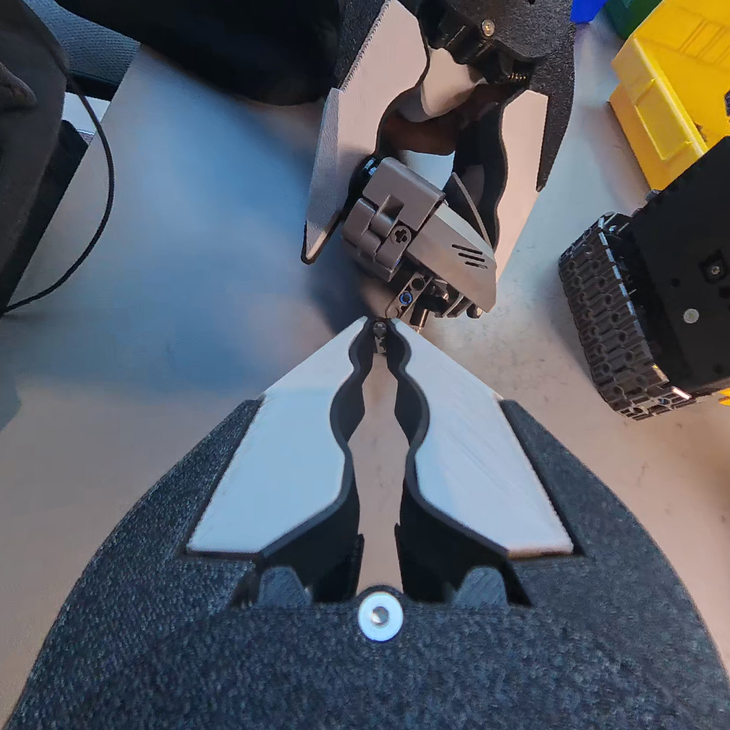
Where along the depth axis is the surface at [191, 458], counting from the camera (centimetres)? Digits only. 8.1
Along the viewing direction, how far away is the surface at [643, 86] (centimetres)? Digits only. 33.0
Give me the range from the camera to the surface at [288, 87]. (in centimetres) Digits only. 24.8
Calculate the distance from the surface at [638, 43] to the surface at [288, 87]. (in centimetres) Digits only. 32.5
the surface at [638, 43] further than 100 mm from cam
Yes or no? Yes.
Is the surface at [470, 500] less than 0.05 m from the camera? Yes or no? No.
